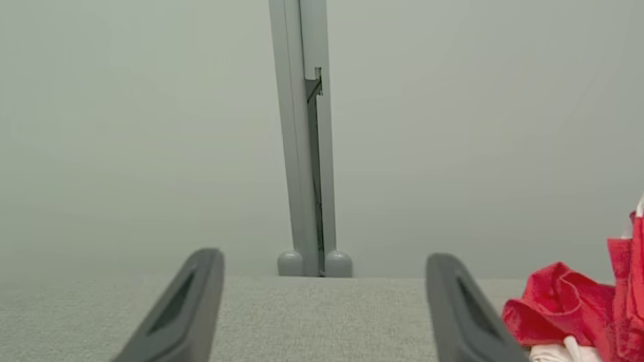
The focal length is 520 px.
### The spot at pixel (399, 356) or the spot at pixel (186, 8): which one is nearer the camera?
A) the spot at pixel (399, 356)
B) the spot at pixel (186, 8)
A)

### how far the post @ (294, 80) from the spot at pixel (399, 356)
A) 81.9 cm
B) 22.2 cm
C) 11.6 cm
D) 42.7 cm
D)

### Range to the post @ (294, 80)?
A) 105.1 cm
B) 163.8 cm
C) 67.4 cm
C)

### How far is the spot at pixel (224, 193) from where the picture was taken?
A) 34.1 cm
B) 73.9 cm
B)

